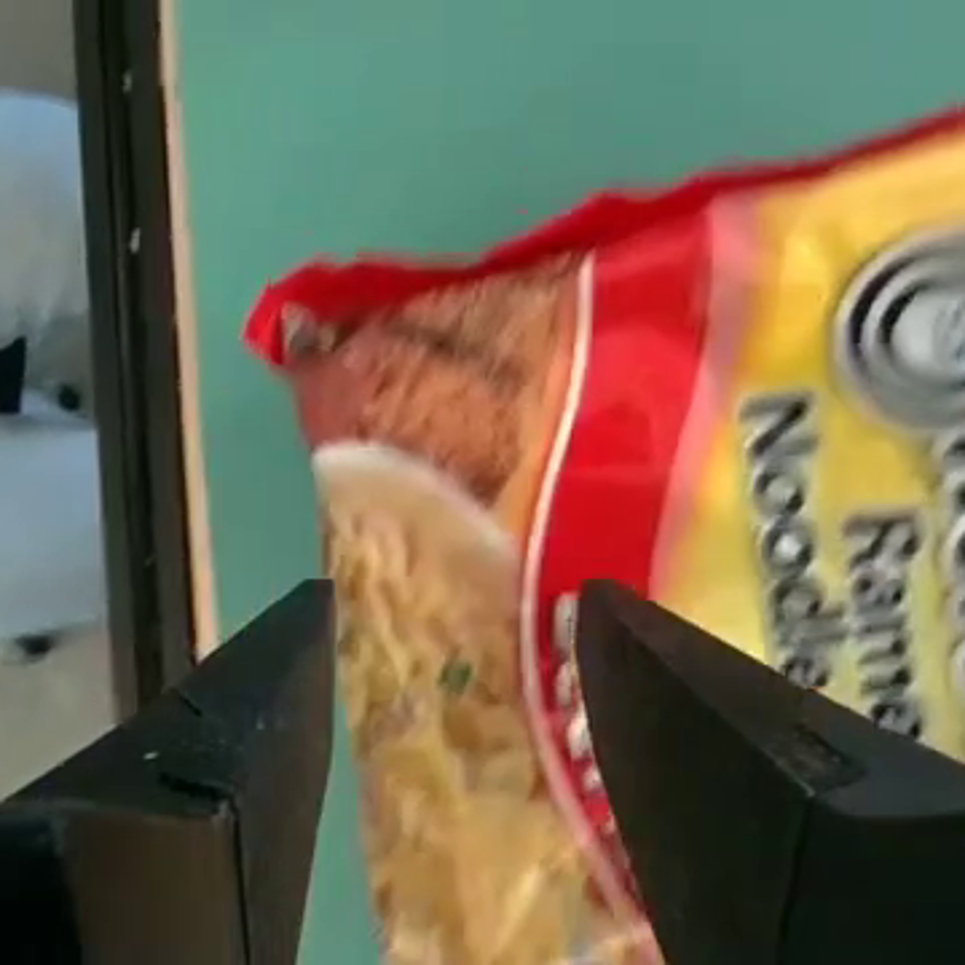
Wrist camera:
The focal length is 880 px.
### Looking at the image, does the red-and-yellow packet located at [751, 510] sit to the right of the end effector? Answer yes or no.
Yes

